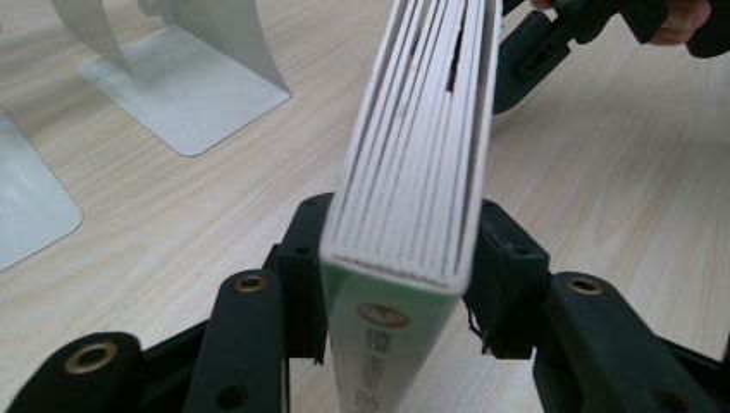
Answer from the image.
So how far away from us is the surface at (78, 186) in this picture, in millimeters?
202
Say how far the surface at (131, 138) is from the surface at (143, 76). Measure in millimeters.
65
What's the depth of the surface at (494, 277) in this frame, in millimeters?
77
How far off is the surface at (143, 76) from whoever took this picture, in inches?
10.4
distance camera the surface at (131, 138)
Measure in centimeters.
22.7
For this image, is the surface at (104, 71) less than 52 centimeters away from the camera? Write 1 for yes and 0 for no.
1
